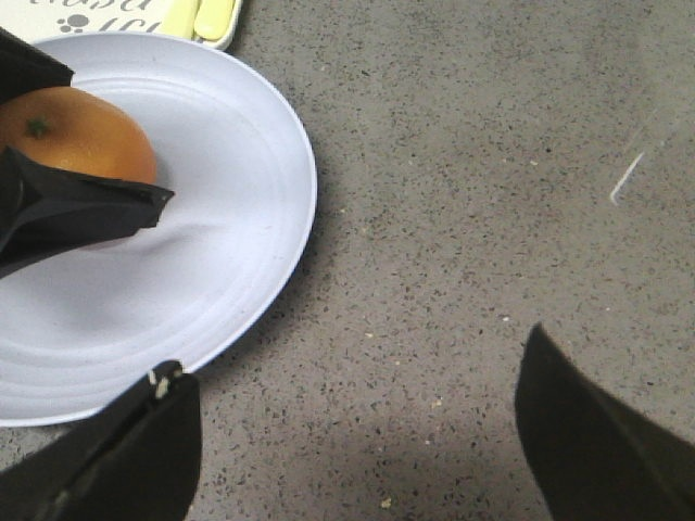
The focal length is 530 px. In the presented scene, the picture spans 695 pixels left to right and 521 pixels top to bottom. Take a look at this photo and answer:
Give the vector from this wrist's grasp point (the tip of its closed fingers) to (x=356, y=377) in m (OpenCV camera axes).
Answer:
(0.003, 0.027, 0.129)

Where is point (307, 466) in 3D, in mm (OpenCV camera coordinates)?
(-15, 91, 225)

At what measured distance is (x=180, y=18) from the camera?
36.7cm

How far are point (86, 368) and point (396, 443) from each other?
5.51 inches

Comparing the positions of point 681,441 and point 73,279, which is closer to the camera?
point 681,441

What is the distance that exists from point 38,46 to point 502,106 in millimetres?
277

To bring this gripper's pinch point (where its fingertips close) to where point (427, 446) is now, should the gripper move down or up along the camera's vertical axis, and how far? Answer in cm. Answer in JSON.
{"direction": "down", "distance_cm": 5.4}

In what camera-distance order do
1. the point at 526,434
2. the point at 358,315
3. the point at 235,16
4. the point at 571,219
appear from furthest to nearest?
the point at 235,16
the point at 571,219
the point at 358,315
the point at 526,434

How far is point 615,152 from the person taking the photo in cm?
32.5

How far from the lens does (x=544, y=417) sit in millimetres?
100

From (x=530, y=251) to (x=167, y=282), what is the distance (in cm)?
18.8

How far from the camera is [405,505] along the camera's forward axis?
8.64 inches

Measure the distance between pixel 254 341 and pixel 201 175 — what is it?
0.104 meters

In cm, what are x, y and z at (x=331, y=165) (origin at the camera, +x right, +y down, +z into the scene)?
(-0.7, -4.8, 31.1)

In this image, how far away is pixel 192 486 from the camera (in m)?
0.112

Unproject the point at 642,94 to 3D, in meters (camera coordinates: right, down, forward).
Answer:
(0.195, -0.100, 0.353)

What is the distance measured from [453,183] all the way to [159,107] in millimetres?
180

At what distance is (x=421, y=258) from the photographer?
28.0cm

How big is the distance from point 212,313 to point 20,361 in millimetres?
85

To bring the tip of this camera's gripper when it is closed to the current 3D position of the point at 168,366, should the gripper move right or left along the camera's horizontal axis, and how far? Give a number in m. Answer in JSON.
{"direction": "left", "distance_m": 0.038}

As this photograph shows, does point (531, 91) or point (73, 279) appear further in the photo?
point (531, 91)

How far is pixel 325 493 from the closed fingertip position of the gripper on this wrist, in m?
0.125

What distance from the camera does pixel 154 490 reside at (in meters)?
0.094

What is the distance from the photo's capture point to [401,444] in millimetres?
231

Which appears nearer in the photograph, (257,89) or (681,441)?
(681,441)

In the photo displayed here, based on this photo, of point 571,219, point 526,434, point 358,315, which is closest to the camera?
point 526,434

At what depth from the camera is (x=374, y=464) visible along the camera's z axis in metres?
0.227
